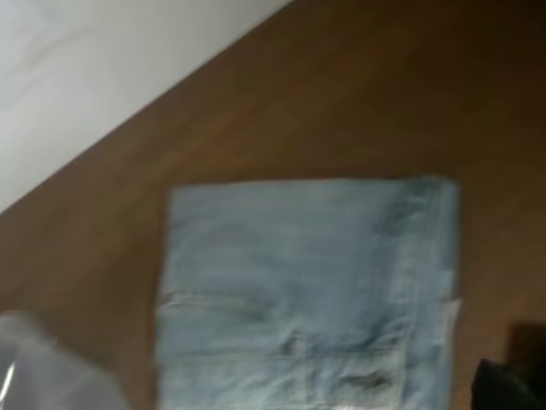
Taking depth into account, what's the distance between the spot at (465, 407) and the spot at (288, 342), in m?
Approx. 0.294 metres
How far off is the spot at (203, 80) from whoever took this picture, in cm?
Approx. 56.0 centimetres
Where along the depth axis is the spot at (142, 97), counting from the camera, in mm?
Approx. 562 millimetres
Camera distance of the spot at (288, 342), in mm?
Approx. 378 millimetres
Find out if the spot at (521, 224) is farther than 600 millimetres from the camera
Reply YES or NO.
NO
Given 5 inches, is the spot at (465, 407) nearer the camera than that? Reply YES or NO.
YES
